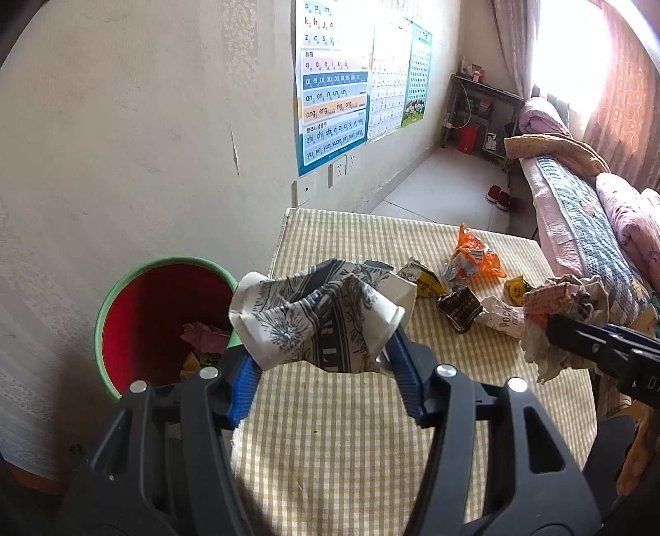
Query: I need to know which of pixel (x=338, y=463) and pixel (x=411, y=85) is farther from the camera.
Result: Pixel (x=411, y=85) is the more distant one.
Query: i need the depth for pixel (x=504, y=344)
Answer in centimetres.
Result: Around 27.7 centimeters.
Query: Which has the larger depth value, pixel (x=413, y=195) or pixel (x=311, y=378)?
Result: That's pixel (x=413, y=195).
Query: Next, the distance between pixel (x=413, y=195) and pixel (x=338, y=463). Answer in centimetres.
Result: ~140.1 centimeters
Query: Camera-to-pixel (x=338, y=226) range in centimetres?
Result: 44.0 centimeters from the camera.
